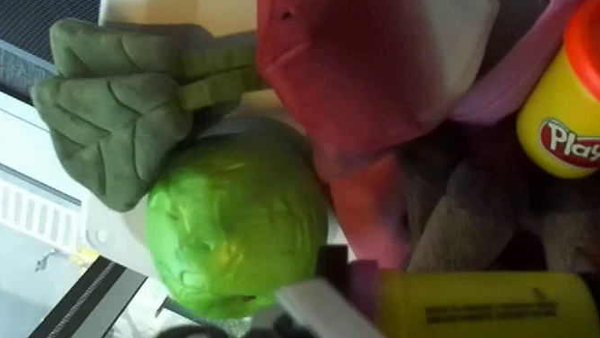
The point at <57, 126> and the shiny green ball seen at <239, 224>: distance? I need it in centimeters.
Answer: 8.7
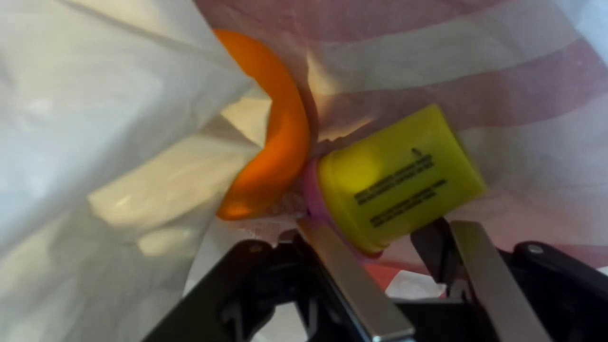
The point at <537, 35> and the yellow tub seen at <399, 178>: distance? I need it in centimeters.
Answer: 6.8
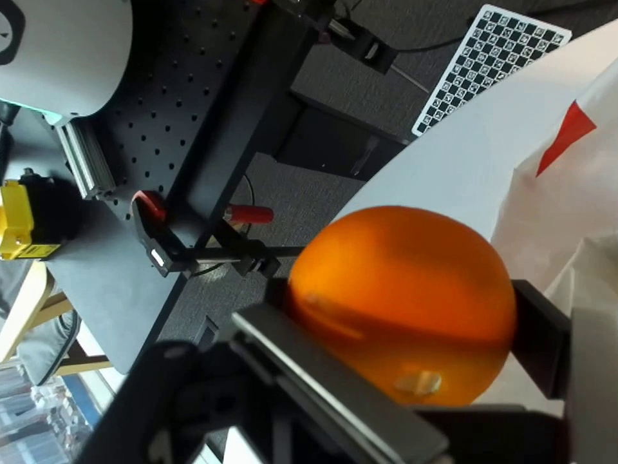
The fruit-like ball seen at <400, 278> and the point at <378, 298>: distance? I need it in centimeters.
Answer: 0.9
